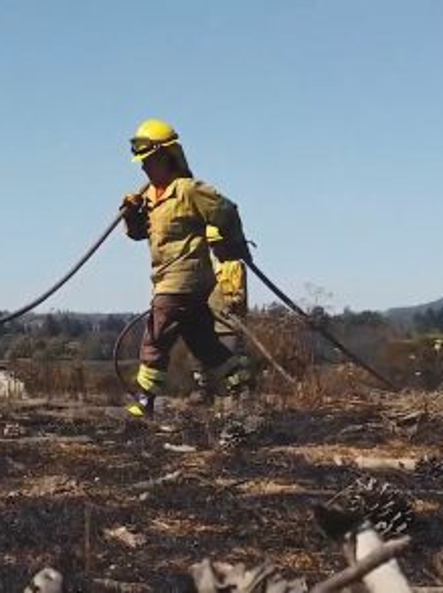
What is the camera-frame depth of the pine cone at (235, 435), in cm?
659.0
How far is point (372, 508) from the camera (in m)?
3.99
